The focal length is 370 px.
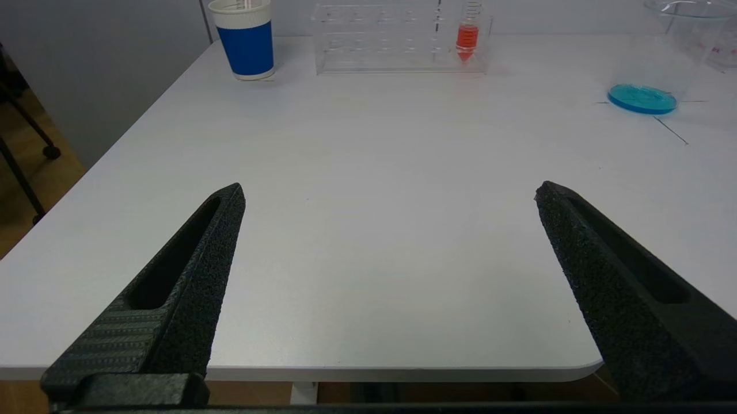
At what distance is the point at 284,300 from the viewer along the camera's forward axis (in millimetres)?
241

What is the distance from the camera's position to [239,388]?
232 millimetres

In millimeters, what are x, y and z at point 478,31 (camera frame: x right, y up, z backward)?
(148, 226, -484)

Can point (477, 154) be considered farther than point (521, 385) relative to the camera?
Yes

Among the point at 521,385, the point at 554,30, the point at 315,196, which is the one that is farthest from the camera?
the point at 554,30

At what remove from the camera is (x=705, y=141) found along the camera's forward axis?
36.6 centimetres

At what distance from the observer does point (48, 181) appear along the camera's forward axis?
62.72 inches

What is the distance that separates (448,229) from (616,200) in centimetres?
14.7

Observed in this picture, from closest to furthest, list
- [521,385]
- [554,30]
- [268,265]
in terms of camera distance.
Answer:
[521,385]
[268,265]
[554,30]

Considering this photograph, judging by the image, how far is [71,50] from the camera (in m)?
0.739

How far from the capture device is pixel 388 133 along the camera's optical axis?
396mm

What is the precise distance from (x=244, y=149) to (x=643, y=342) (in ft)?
1.187

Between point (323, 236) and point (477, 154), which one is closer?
point (323, 236)

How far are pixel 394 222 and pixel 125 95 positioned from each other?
791 millimetres

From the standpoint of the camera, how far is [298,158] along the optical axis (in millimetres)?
362

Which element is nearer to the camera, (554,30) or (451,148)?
(451,148)

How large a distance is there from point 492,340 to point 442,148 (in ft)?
0.677

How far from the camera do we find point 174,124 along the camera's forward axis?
42.2 cm

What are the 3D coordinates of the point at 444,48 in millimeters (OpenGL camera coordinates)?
(110, 215, -509)

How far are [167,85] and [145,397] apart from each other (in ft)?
2.839

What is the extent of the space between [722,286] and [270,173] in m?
0.347

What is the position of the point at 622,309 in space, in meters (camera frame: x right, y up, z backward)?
(0.056, -0.023, -0.080)

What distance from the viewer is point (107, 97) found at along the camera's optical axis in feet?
2.668
